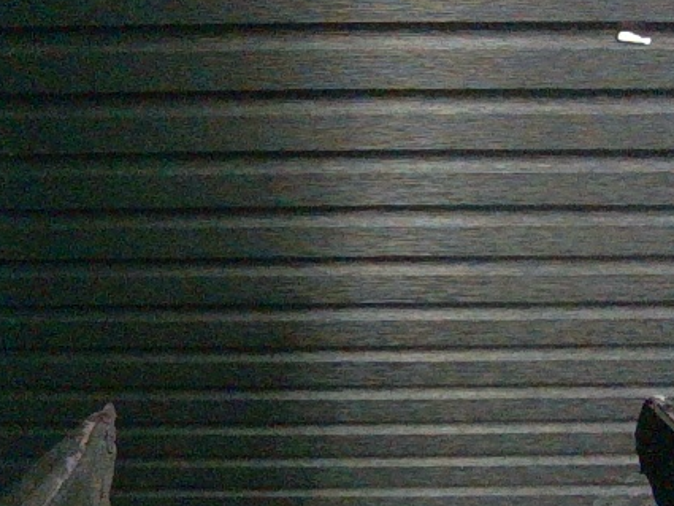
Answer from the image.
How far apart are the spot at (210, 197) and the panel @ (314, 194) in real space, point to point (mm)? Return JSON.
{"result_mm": 40}
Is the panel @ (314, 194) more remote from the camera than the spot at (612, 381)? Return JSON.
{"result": false}
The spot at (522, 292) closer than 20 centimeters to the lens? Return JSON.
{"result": false}
